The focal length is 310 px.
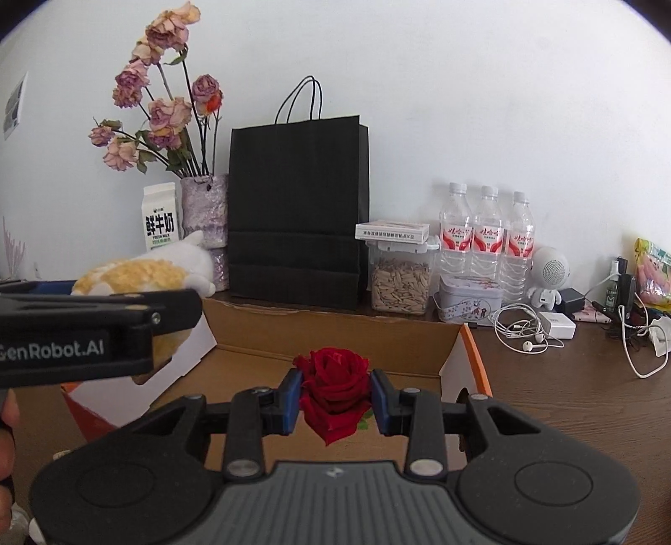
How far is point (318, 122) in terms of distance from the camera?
461 mm

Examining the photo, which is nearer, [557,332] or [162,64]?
[557,332]

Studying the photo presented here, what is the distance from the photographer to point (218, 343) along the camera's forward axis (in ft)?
1.315

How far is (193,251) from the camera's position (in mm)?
206

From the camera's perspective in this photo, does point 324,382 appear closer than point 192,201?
Yes

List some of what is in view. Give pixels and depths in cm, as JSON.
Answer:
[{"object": "open cardboard box", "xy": [327, 331], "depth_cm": 35.3}]

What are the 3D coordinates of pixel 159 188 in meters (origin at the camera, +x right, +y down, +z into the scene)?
(-0.360, -0.231, 0.530)

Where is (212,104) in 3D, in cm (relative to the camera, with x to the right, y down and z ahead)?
(-18.8, -30.0, 37.5)

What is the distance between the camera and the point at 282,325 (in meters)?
0.365

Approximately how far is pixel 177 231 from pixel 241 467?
1.985 feet

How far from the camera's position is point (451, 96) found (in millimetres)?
475

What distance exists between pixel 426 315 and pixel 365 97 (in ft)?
1.437

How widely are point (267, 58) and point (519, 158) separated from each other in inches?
22.54

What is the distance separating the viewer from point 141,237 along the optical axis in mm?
760

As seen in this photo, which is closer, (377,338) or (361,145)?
(377,338)

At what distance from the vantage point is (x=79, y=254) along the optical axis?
0.874 meters

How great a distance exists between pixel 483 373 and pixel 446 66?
22.63 inches

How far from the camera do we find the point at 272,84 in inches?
21.35
